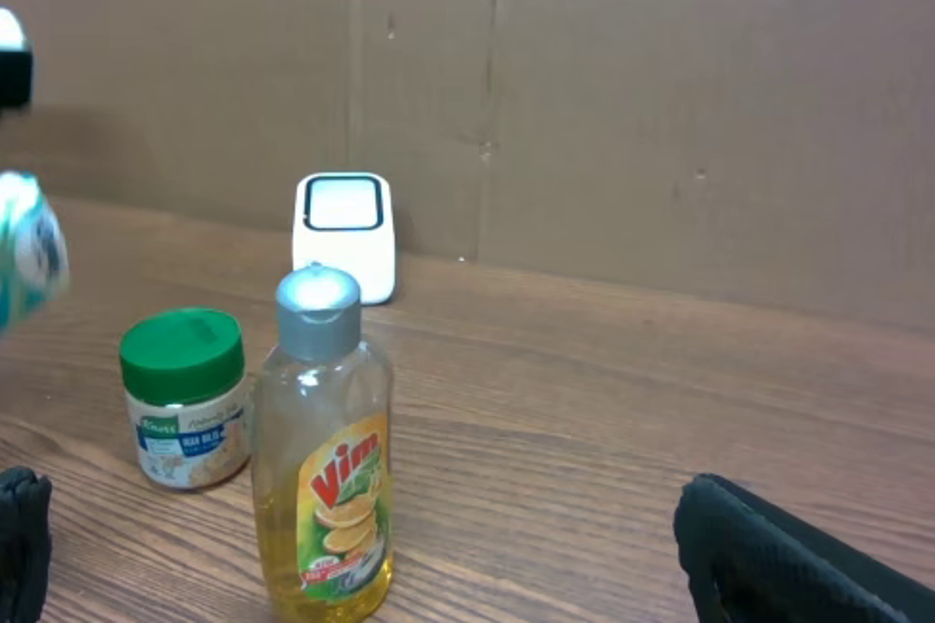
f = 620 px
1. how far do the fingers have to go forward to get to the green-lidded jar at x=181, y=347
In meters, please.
About 0.215 meters, forward only.
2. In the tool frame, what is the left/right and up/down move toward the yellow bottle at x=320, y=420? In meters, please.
Aligning the claw with the yellow bottle at x=320, y=420 in the gripper's frame takes 0.023 meters left and 0.072 meters down.
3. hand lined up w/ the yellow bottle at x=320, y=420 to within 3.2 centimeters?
No.
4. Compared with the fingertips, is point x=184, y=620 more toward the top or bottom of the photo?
Point x=184, y=620 is nearer the bottom of the photo than the fingertips.
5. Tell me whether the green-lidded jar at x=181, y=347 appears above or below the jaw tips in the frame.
In the frame, the green-lidded jar at x=181, y=347 is above the jaw tips.
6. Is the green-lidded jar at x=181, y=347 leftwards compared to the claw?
Yes.
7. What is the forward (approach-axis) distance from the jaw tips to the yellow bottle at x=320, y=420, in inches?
Roughly 4.5 inches.
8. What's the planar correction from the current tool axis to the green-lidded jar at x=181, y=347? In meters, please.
The gripper should go 0.109 meters left and 0.103 meters down.
